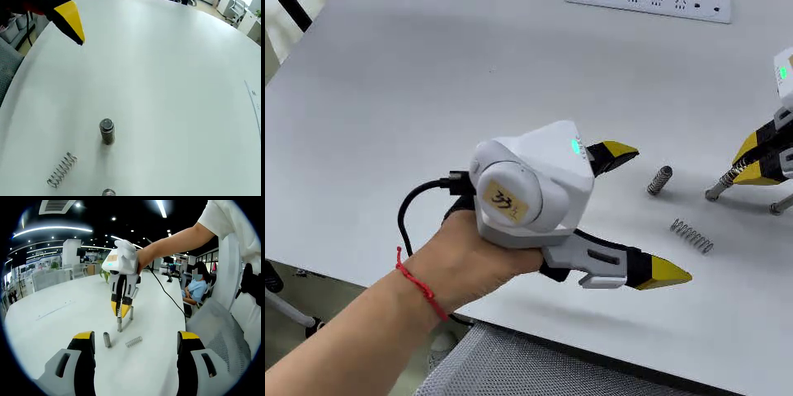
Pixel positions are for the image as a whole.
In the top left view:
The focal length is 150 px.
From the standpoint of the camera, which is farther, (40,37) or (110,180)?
(40,37)

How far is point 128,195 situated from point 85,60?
242 mm

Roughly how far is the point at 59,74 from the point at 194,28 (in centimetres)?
42.3

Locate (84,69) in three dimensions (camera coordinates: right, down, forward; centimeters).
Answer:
(-8.1, -5.5, 25.5)

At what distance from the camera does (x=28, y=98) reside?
0.212m

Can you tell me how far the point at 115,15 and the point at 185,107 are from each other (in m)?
0.325

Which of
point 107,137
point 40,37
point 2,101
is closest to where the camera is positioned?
point 107,137

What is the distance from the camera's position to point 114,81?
246 mm

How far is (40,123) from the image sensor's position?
0.625ft

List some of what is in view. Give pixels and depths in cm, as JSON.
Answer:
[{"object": "table", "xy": [187, 94], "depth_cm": 25.4}, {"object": "stubby spring", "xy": [106, 130], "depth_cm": 14.2}, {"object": "loose spring", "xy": [61, 168], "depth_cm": 16.0}]

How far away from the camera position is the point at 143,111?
0.223 meters

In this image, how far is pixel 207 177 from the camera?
18.0 cm

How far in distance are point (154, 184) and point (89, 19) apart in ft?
1.385

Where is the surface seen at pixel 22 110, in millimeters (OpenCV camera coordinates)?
(-183, 11, 199)

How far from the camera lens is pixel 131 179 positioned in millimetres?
168

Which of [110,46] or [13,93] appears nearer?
[13,93]

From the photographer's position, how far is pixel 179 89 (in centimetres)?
25.6

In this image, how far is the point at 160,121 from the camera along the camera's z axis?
217 mm
